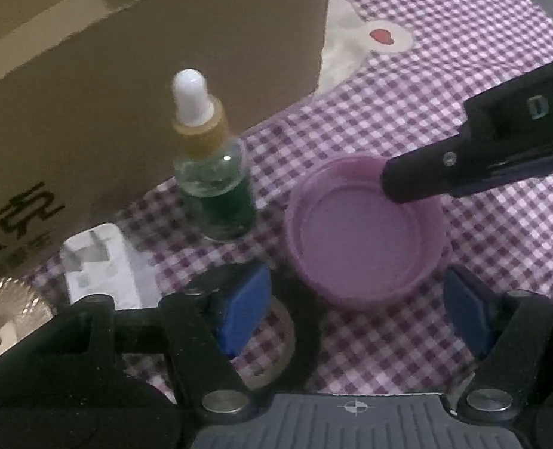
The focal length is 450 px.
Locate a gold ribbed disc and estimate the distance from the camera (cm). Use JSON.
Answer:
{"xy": [2, 314], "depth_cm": 15.8}

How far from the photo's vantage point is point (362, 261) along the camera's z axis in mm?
184

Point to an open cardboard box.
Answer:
[58, 37]

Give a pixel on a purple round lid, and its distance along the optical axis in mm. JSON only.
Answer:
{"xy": [364, 237], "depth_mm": 187}

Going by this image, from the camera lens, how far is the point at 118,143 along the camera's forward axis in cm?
18.2

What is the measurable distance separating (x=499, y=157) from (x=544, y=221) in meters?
0.13

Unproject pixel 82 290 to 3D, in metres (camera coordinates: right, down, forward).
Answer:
(-0.075, 0.027, 0.160)

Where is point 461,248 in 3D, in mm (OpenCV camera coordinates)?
(90, 13, 206)

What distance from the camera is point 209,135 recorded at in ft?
0.49

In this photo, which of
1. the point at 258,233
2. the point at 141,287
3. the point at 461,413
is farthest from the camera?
the point at 258,233

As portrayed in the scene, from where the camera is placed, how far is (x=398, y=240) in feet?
0.61

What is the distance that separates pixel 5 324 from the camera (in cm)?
15.7

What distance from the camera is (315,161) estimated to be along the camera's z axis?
231 mm

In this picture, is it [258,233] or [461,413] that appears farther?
[258,233]

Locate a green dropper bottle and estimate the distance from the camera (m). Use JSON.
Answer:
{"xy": [214, 168], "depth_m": 0.164}

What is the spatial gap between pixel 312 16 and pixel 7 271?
19.5 centimetres

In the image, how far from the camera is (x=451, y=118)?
0.793ft

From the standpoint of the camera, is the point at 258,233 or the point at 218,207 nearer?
the point at 218,207

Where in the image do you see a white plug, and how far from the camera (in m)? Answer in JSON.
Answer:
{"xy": [100, 269], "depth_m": 0.163}

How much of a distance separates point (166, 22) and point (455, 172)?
0.367 feet

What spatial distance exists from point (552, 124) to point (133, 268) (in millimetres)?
150

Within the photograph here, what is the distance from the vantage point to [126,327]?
95 millimetres
